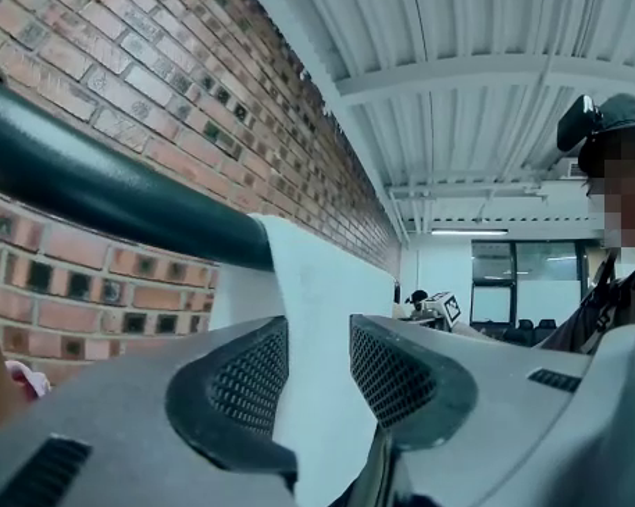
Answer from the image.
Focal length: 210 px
Check whether the spot at column 471, row 132 lies at a greater depth than the spot at column 464, row 197. True or false? false
Check whether the spot at column 279, row 21 lies at a greater depth than the spot at column 462, row 234. True or false? false
Check whether the spot at column 352, row 27 lies at a greater depth than the spot at column 507, row 164. True or false? false
How far is it from the spot at column 462, row 234 over to the spot at column 279, row 21? No need to be exact. 12 ft
Estimate how far from the lens the spot at column 393, row 122 is. No need to be exact. 5 ft
